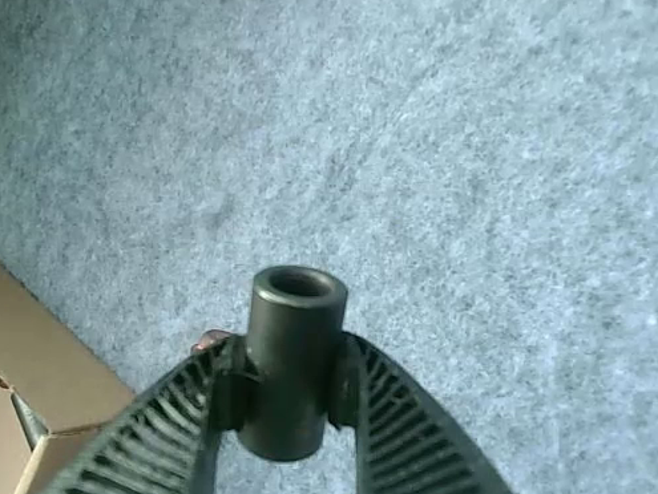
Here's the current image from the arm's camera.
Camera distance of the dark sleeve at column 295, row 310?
Around 11.0 cm.
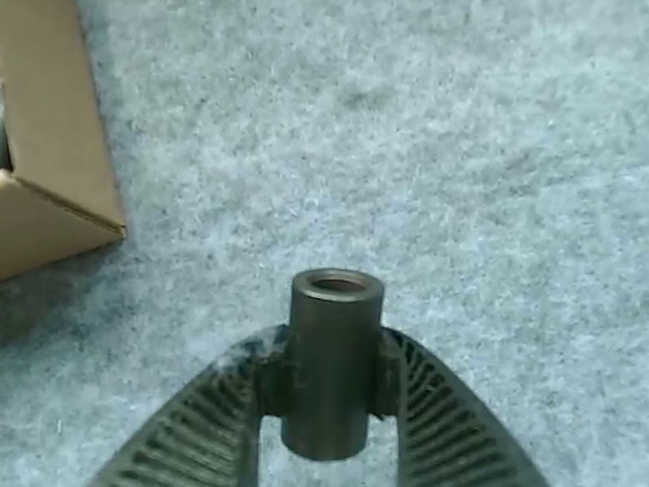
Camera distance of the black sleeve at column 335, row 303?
Around 10.9 cm.
